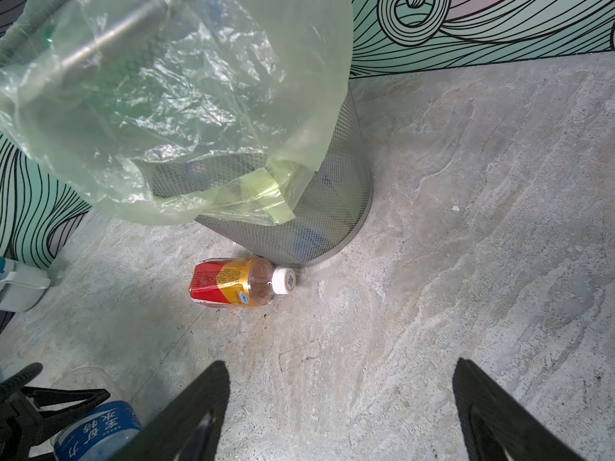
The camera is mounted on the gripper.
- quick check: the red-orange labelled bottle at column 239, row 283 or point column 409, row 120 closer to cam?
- The red-orange labelled bottle at column 239, row 283.
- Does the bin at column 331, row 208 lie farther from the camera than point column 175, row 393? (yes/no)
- No.
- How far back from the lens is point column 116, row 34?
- 114 millimeters.
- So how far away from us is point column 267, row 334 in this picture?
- 339 millimeters.
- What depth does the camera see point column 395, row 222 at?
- 334 millimeters.
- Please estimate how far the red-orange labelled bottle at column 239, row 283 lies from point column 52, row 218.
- 651 millimeters.
